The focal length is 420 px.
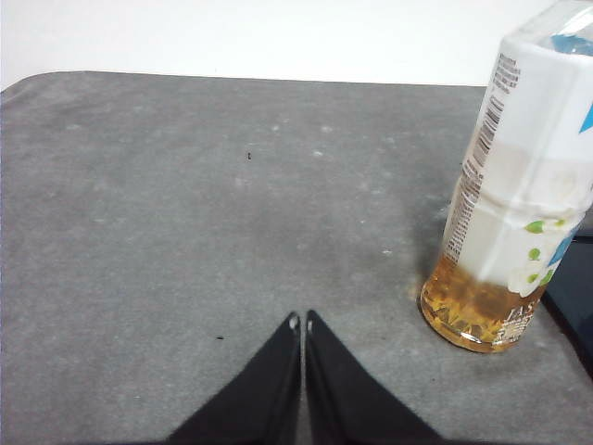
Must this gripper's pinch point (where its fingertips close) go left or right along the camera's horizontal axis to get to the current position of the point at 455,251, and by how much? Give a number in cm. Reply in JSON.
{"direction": "right", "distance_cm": 8.4}

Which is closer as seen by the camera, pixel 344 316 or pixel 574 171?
pixel 574 171

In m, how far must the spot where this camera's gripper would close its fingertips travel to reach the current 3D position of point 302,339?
0.026

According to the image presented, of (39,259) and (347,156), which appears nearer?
(39,259)

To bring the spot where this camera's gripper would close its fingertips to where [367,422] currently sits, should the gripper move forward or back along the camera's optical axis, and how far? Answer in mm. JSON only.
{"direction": "back", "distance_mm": 53}

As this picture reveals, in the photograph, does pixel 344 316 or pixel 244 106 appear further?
pixel 244 106

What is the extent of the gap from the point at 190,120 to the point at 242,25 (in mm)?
219

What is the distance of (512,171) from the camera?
0.196 m

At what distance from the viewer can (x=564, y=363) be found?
249 mm

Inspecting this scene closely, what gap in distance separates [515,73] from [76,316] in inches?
10.97

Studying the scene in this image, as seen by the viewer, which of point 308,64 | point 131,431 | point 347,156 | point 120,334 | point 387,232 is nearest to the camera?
point 131,431

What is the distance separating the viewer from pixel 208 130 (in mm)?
516

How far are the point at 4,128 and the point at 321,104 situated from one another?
40.1 cm

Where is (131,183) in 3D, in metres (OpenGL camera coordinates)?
(-0.165, 0.038, -0.405)

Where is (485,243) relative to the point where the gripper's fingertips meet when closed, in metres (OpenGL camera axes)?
(0.094, 0.019, -0.096)

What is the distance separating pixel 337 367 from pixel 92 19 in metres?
0.736

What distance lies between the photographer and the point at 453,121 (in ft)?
1.863

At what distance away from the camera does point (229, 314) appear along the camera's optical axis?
0.897 ft

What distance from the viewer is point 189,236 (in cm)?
34.1

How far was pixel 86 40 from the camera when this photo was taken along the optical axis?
665 mm

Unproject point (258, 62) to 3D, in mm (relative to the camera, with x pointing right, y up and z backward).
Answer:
(-75, 264, -693)

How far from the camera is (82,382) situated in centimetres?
23.0

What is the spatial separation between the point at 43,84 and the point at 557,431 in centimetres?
73.1

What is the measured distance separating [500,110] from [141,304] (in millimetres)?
239

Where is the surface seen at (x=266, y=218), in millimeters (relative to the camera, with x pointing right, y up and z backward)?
(-33, 4, -367)

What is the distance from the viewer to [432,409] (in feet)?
0.734

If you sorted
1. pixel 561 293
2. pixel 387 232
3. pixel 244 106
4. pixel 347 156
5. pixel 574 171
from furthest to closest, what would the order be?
pixel 244 106 > pixel 347 156 > pixel 387 232 > pixel 561 293 > pixel 574 171
